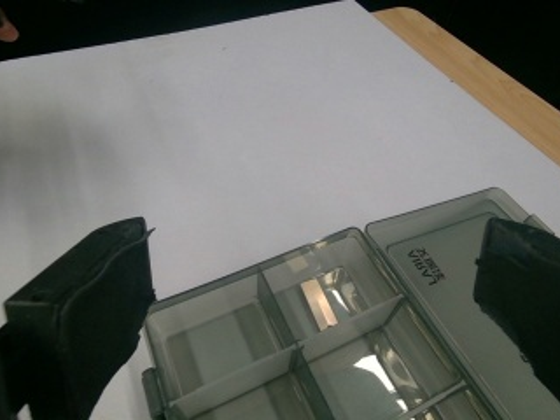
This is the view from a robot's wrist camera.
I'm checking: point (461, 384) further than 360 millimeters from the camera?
no

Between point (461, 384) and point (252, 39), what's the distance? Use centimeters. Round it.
40 centimeters

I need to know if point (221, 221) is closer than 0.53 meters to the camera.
yes

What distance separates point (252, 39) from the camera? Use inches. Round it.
17 inches

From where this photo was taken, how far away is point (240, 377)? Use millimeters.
181 millimeters

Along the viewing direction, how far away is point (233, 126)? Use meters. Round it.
0.34 meters

